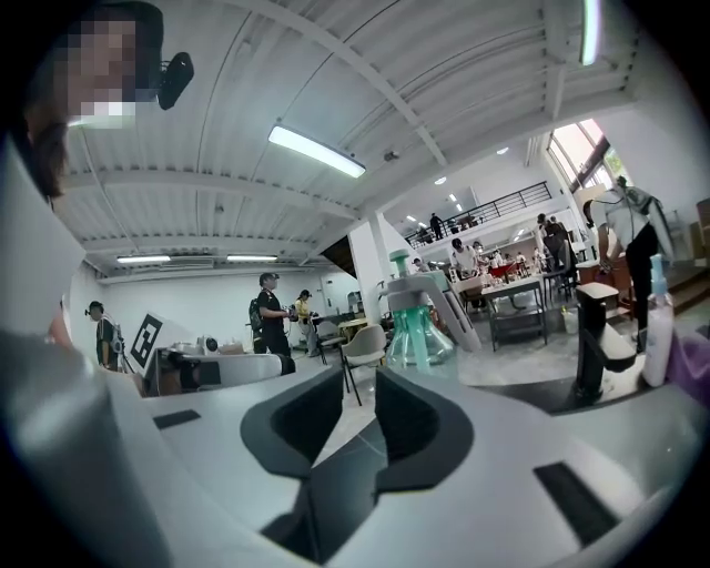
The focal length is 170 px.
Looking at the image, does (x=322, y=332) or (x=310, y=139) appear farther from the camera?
(x=322, y=332)

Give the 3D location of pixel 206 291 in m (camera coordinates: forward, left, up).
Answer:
(3.559, 3.972, -0.171)

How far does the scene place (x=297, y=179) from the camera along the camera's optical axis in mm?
2152

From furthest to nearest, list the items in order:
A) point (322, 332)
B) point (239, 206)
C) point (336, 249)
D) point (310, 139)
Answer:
point (336, 249)
point (322, 332)
point (239, 206)
point (310, 139)

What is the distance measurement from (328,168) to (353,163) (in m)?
0.549

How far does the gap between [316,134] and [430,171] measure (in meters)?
1.807

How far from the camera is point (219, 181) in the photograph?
1.582m

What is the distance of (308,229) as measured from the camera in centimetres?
373.3

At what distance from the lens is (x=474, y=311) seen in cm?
273.0

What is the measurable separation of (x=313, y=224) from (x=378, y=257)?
170.6cm

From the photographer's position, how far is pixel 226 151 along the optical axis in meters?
1.292

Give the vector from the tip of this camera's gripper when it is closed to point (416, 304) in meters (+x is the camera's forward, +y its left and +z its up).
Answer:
(0.141, -0.100, 0.023)

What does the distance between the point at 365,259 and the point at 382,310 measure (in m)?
1.280

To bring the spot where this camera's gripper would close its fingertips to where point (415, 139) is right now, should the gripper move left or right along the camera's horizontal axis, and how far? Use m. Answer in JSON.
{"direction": "right", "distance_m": 0.803}

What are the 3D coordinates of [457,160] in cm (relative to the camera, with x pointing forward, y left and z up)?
(193.7, -152.2, 187.6)

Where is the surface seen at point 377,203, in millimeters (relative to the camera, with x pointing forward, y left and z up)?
(2983, -407, 1551)

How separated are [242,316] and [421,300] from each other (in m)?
5.069

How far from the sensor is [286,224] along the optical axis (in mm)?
3313

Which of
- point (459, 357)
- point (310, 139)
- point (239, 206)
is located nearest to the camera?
point (310, 139)

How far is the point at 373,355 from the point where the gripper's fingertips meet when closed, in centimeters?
163.2

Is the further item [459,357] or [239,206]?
[239,206]

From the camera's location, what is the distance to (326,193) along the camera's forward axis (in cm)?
266.8

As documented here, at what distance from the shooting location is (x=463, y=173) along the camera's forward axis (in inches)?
169.98

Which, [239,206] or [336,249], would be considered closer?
[239,206]

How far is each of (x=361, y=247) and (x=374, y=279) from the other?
82.0 centimetres

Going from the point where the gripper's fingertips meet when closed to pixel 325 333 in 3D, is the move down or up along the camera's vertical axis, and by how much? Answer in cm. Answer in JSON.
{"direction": "down", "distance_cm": 94.7}

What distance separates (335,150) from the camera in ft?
4.951
